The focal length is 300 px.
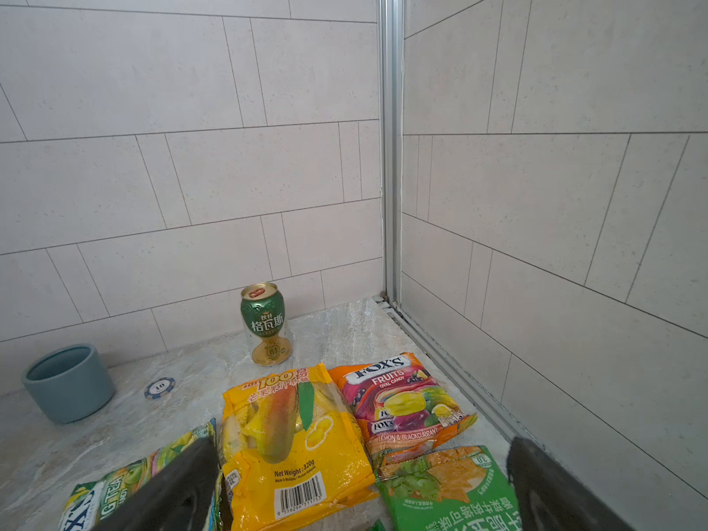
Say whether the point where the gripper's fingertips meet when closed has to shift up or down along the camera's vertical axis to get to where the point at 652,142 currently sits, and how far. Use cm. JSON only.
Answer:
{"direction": "up", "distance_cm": 14.6}

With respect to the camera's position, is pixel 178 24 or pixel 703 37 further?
pixel 178 24

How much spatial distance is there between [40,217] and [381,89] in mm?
556

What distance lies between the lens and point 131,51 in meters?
0.421

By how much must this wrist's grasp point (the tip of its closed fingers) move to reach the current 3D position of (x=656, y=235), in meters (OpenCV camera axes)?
(0.245, -0.079, 0.149)

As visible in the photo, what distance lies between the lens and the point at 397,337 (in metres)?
0.516

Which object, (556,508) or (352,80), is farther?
(352,80)

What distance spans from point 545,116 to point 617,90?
63 millimetres

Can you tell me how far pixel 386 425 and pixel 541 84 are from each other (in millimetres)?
373

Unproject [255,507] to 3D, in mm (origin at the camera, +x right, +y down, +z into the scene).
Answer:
(-86, 199, 250)

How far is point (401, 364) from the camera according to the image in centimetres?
41.3

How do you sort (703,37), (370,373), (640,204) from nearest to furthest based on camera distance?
(703,37) < (640,204) < (370,373)

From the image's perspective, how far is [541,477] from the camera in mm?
61

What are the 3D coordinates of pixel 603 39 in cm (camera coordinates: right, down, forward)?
(20.8, -17.4, 25.7)

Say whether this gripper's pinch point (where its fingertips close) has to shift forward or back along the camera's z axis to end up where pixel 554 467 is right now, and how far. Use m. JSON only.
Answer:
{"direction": "back", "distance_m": 0.028}

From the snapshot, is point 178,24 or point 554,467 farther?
point 178,24

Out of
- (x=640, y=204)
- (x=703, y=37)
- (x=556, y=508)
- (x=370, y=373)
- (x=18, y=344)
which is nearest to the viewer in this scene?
(x=556, y=508)

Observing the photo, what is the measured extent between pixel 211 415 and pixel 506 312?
419 millimetres

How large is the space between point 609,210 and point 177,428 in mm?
534

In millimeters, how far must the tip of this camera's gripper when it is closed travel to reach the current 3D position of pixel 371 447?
262

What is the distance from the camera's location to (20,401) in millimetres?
447

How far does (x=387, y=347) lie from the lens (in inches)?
19.47

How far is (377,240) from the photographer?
0.650m

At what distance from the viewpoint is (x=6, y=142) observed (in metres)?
0.405

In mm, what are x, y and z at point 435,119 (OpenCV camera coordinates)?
(126, -208, 471)

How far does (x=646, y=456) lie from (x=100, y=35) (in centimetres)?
75.8

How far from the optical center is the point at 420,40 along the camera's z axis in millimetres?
472
